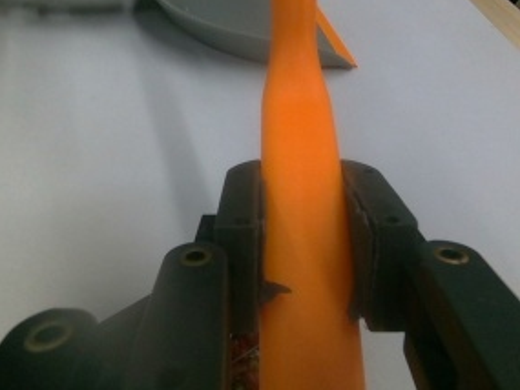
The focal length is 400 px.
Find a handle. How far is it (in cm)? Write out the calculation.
Location: (300, 106)
Edges: (260, 171), (342, 171)
Apparent span = 342 - 260 = 82 px
True span: about 2.0 cm
Distance = focal length * true span / apparent span = 400 * 2.0 / 82 = 9.8 cm
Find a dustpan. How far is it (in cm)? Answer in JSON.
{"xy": [228, 8], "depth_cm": 32.8}
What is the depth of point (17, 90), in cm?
23.9
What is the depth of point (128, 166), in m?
0.217
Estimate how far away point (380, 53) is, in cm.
32.3
